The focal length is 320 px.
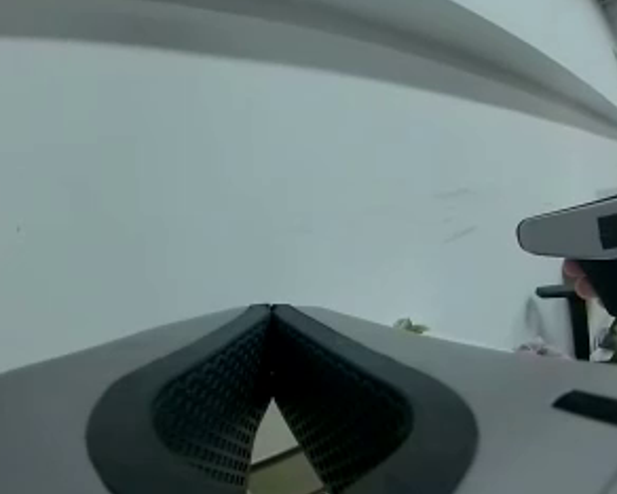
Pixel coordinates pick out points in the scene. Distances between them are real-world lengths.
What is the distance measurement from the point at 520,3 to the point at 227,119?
1054mm

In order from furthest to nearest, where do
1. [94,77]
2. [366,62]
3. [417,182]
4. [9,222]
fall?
[417,182] > [366,62] > [94,77] > [9,222]

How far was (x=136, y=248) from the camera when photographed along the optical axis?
0.414 m

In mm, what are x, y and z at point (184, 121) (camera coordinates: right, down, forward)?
(-186, -183, 427)

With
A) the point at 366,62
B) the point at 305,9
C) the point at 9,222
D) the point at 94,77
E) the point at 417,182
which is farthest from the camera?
the point at 417,182

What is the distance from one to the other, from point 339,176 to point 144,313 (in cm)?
39.5

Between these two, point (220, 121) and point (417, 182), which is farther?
point (417, 182)

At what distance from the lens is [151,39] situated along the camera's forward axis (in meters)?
0.380

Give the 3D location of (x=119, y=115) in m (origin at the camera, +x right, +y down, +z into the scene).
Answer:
(-0.271, -0.176, 0.377)

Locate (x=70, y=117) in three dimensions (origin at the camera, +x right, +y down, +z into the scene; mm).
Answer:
(-330, -162, 343)

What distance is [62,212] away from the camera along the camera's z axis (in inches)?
14.06

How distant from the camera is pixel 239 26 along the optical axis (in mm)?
451

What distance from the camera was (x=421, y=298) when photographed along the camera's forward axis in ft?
2.342

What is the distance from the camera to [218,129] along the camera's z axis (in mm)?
456

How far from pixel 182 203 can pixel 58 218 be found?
17.6 cm

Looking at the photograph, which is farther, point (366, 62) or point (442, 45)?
point (442, 45)

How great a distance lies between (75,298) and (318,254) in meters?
0.382

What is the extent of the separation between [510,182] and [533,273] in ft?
1.104

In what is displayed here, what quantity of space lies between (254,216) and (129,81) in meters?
0.286

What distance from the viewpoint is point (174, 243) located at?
1.448 ft

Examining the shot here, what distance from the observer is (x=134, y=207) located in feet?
1.334

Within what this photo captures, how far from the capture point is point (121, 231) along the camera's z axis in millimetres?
401

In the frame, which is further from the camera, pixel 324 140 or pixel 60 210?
pixel 324 140
